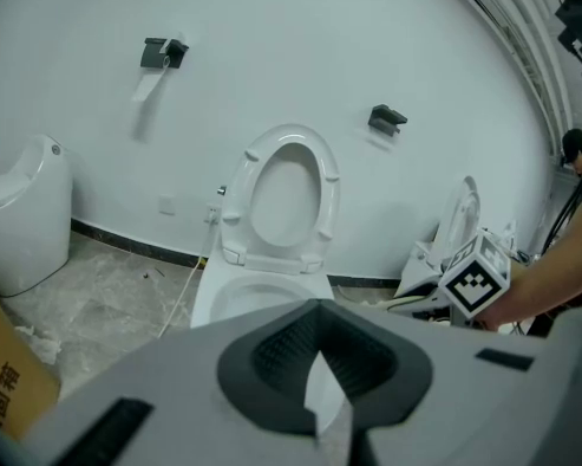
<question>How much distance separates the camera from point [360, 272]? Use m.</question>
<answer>1.17 m.</answer>
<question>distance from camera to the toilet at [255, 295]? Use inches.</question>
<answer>23 in.</answer>
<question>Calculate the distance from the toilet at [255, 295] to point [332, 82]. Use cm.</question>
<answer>97 cm.</answer>
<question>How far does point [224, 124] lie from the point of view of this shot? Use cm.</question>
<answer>72 cm.</answer>
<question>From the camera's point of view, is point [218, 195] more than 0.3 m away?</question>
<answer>Yep.</answer>
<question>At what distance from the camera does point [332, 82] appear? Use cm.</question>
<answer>66 cm.</answer>
